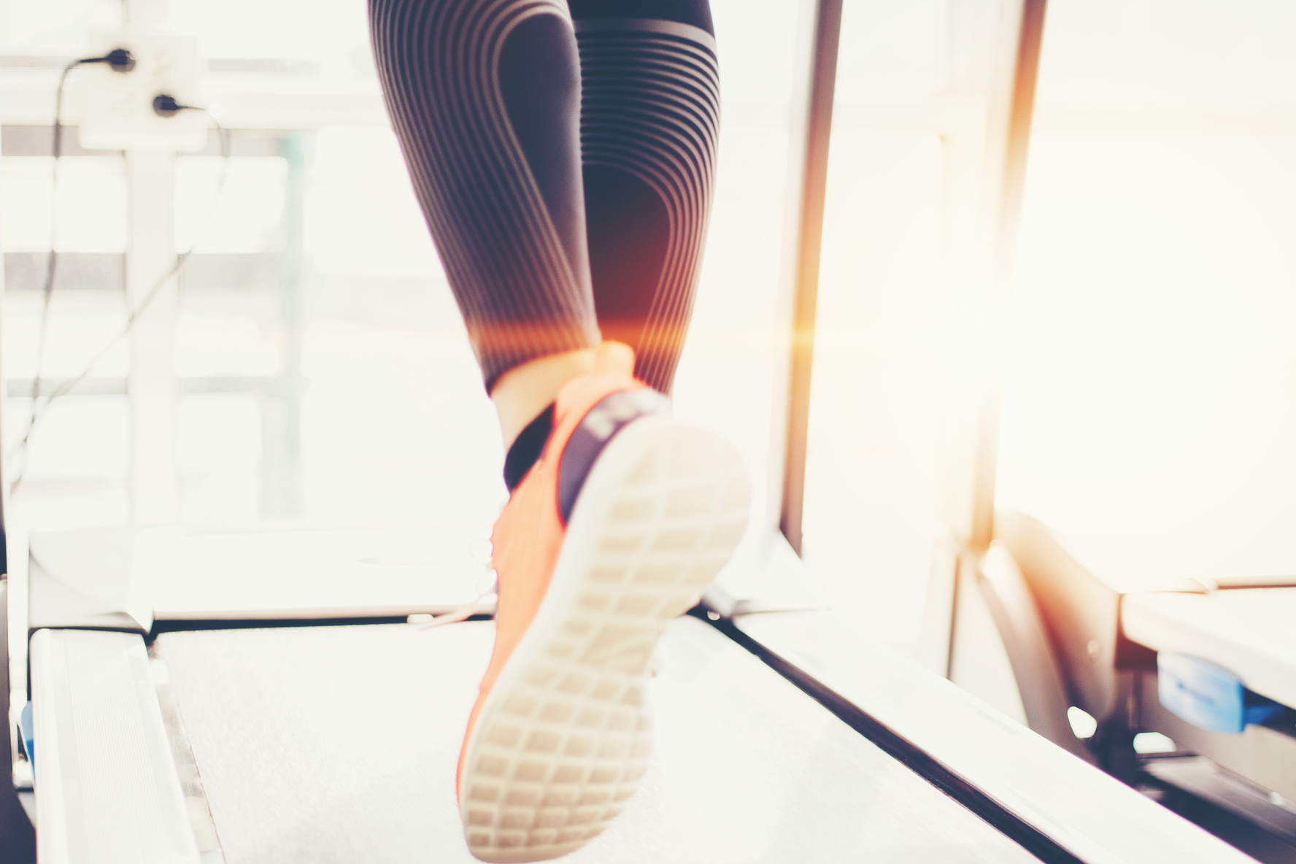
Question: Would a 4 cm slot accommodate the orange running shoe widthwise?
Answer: nope

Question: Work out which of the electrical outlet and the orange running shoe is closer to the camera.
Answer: the orange running shoe

